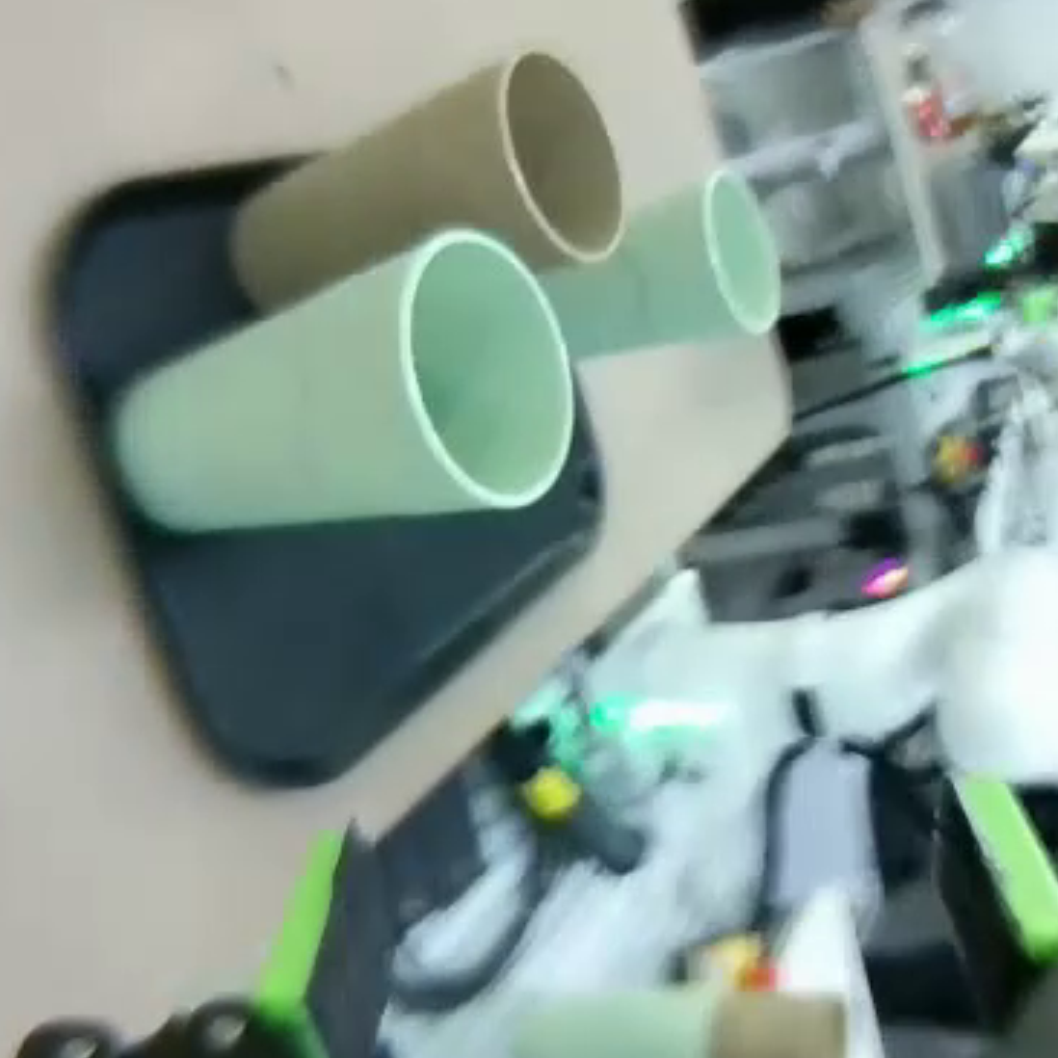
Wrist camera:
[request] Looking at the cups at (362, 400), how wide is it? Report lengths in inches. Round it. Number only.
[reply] 3
